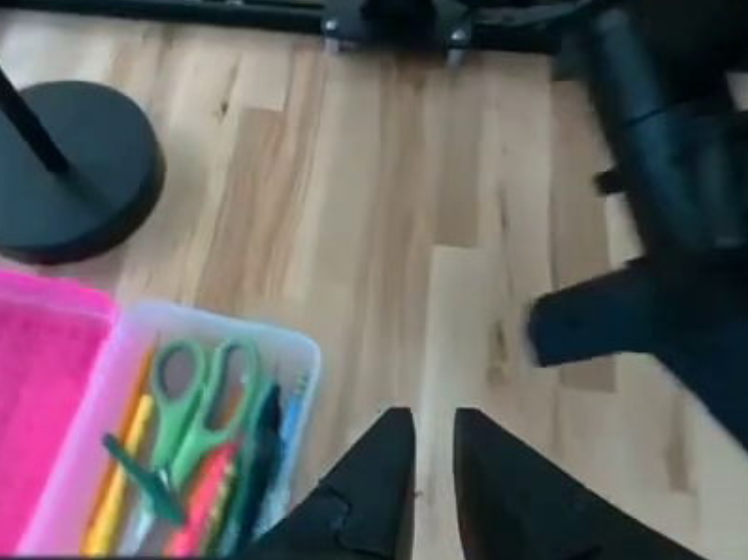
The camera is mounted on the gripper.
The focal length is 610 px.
Measured along the approach axis, the fingertips are short of the open pink lid at x=23, y=453 by 24.1 centimeters.
To center the open pink lid at x=23, y=453 on the tool axis, the gripper moves 24.3 centimeters left and 14.8 centimeters down.
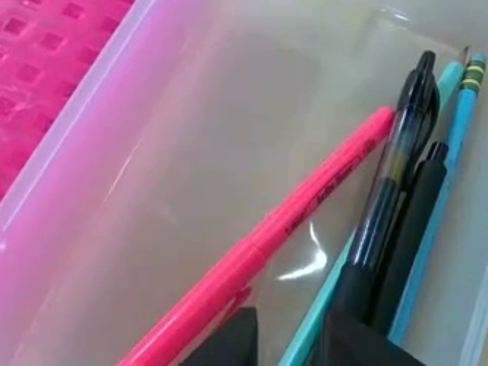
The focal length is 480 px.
Measured along the approach axis, the fingertips are short of the black pen at x=387, y=174 by 6.7 centimeters.
To center the pink pen at x=265, y=248 on the tool axis, the gripper moves 0.6 centimeters left and 0.3 centimeters up.
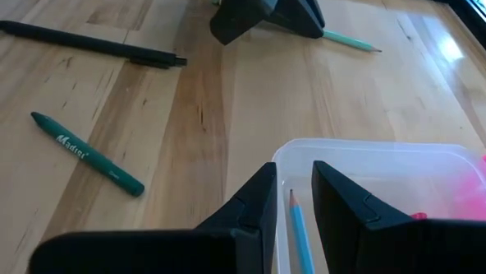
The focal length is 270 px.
Measured along the approach axis, the fingertips are short of the supply box at x=387, y=183 by 5.8 centimeters.
To center the supply box at x=387, y=183 on the tool axis, the gripper moves 6.9 centimeters right and 4.2 centimeters down.
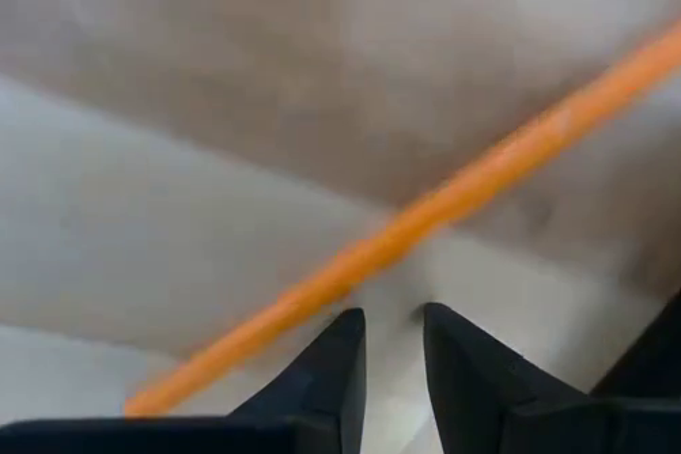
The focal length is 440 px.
To center the orange pencil at x=451, y=204 on the tool axis, the gripper moves 1.2 centimeters right and 3.0 centimeters up.
